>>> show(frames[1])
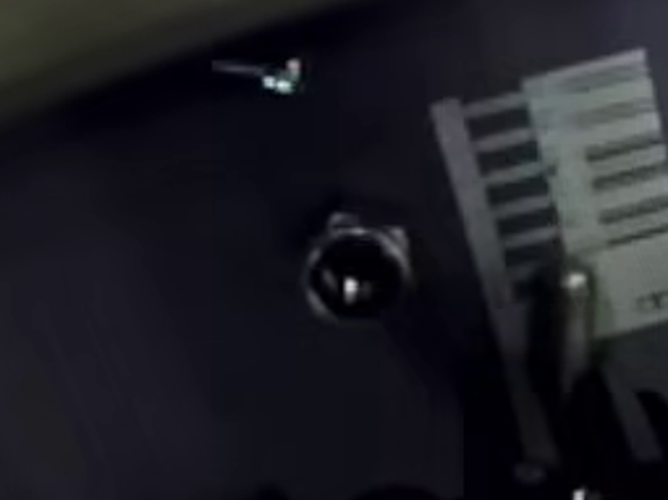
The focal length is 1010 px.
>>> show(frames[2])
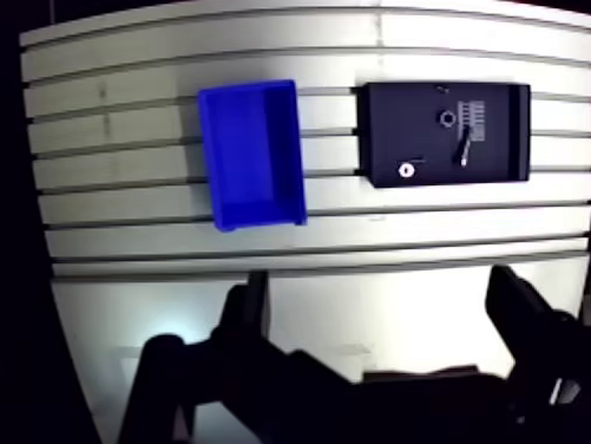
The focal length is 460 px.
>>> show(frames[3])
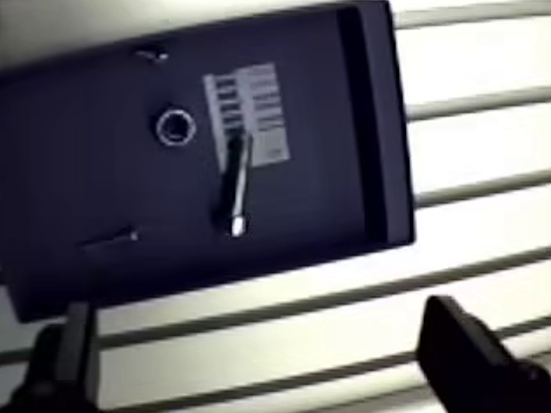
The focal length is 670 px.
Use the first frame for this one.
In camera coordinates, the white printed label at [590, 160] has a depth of 16.0cm.
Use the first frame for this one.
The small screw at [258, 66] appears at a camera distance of 15.2cm.
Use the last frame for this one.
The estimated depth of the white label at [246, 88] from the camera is 32.7cm.
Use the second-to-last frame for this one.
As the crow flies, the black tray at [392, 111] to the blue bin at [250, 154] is 17.8cm.
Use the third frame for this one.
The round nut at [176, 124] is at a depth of 32.4cm.
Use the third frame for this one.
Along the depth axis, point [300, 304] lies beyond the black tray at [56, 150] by 6.6cm.
